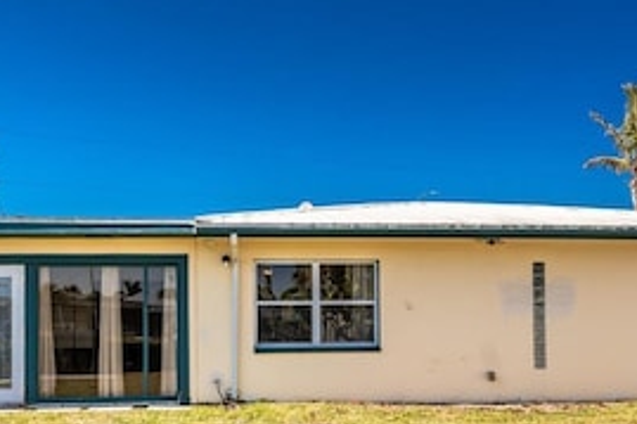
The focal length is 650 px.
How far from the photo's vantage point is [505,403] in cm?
1024

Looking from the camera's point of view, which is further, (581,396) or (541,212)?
(541,212)

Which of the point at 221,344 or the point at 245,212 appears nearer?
the point at 221,344

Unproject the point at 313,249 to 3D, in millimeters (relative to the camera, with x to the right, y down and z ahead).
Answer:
(-103, 651, 10352)

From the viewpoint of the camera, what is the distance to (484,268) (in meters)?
10.7

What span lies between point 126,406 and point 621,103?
25.5m

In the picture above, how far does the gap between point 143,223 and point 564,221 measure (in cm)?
735

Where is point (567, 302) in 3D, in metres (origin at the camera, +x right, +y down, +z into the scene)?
(4.01, 1.53, 10.82)

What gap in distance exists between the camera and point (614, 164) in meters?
28.3

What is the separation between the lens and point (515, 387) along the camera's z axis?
10.4m

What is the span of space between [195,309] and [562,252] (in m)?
5.98

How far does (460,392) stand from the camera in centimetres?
1028

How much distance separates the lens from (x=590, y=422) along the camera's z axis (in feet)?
27.7

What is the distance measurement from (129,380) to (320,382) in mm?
2994

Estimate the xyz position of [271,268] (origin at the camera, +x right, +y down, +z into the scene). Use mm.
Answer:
(-775, 946, 10286)

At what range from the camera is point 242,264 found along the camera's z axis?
10.1 metres

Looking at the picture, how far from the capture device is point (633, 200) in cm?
2805

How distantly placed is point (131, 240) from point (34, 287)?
165 cm

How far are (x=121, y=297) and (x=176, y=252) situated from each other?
110 cm

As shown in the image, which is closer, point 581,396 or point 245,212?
point 581,396

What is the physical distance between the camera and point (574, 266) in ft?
35.8
